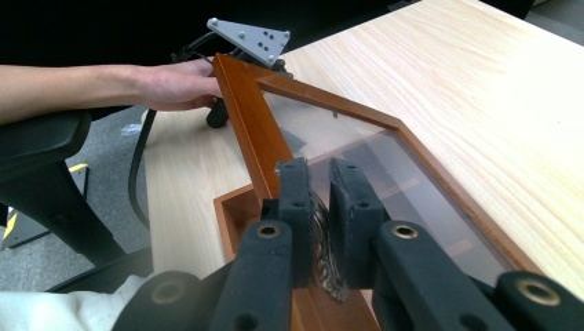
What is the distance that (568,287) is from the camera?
0.238 metres

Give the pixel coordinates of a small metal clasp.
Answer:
(321, 231)

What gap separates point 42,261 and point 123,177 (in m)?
0.437

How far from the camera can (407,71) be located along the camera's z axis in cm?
43.5

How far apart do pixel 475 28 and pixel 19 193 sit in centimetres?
68.5

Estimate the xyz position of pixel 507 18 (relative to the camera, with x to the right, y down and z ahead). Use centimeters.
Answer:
(33.8, -22.9, 46.5)

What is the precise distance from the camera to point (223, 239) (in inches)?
10.29

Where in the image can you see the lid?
(248, 117)

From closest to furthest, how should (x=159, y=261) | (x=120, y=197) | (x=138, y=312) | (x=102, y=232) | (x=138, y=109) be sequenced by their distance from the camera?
1. (x=138, y=312)
2. (x=159, y=261)
3. (x=102, y=232)
4. (x=120, y=197)
5. (x=138, y=109)

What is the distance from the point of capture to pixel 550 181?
0.293 metres

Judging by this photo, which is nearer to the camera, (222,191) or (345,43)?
(222,191)

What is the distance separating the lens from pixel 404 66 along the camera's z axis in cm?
44.2

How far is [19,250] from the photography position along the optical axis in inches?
48.22

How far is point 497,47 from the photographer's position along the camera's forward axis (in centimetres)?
42.9

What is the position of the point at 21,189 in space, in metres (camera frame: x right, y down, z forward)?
(-0.337, 0.031, 0.371)

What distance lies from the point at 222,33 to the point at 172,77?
86mm

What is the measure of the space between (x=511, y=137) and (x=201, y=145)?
1.249 feet

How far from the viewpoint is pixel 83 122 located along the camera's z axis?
350mm

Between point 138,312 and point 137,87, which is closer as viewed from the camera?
point 138,312
